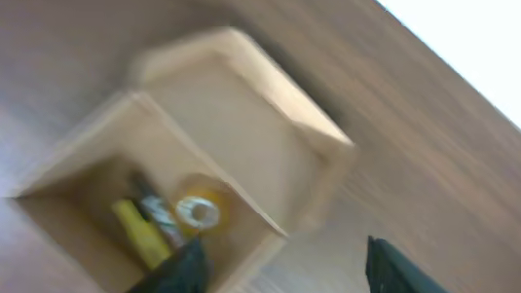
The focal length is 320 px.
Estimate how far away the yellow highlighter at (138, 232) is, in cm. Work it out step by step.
True size ≈ 2.9 cm
Edge pixels: (130, 238), (152, 224)
Size in the image = √((152 − 130)² + (238 − 224)²) = 26 px
Distance = focal length × true size / size in the image = 320 × 2.9 / 26 = 35.7 cm
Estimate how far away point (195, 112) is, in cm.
30.7
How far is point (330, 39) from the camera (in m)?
0.431
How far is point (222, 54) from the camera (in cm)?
37.8
